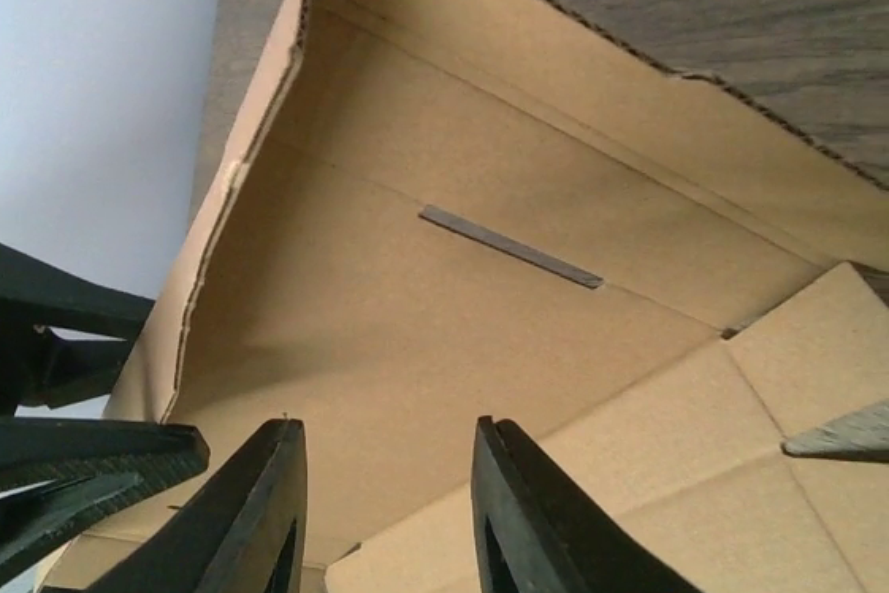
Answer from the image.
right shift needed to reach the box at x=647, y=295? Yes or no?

Yes.

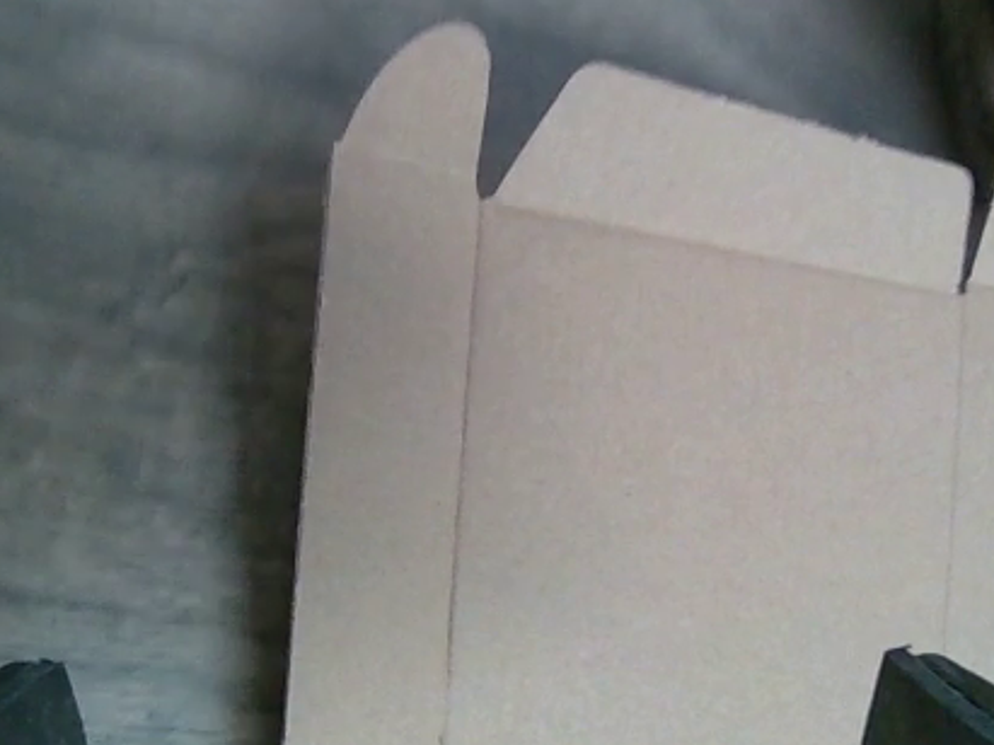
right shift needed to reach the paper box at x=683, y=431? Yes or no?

Yes.

